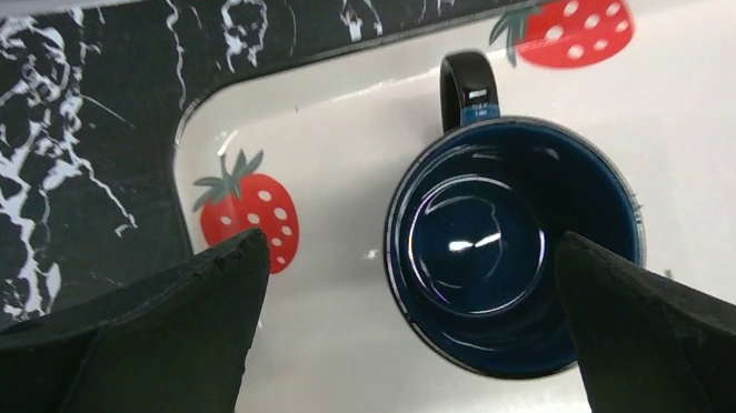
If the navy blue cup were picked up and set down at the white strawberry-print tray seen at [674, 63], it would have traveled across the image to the right.
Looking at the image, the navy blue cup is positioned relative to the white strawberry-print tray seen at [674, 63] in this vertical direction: down.
